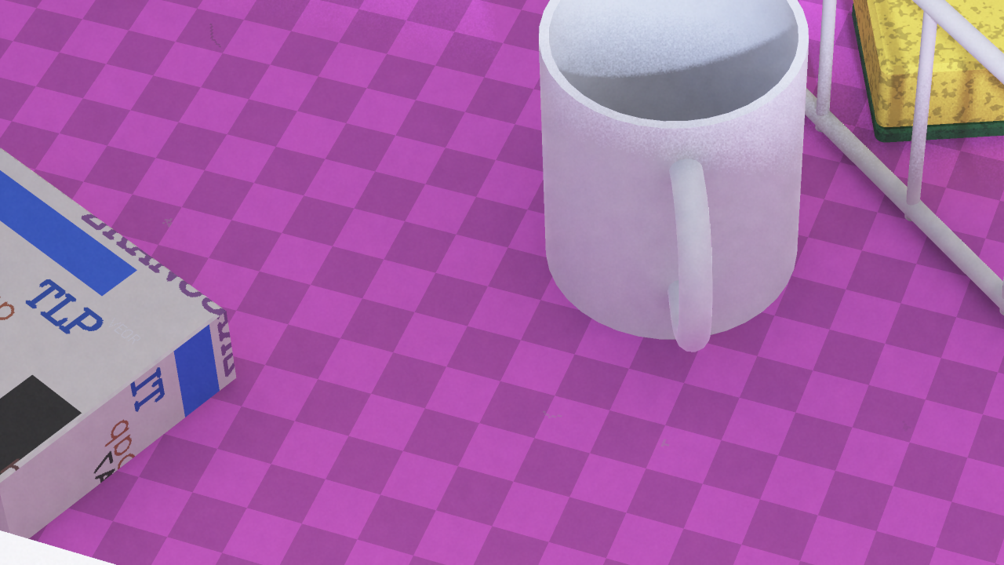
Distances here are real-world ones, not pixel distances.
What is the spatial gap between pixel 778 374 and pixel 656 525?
0.229ft

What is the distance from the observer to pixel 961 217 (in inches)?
38.19

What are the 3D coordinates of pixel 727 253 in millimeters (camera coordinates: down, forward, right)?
(-9, 914, 68)

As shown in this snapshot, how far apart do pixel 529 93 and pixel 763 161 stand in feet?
0.466

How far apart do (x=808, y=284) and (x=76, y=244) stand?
229mm

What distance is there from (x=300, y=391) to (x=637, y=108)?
0.144 metres

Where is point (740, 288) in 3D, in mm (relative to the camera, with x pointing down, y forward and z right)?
(2, 929, 74)

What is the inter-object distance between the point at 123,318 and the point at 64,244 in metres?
0.038

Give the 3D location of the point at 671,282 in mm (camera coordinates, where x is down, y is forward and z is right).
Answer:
(0, 920, 52)

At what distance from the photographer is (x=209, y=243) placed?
3.194 ft

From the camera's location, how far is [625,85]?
0.961 m

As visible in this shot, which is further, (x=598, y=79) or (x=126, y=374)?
(x=598, y=79)

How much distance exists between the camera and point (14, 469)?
2.857ft

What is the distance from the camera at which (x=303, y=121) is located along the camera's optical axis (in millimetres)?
1010

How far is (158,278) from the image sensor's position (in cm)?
91.9

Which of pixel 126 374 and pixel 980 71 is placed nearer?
pixel 126 374

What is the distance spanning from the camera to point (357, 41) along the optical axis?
3.399 feet

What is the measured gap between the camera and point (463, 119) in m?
1.008

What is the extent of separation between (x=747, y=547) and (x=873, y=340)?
91 millimetres

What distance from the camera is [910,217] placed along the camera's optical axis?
3.167 feet
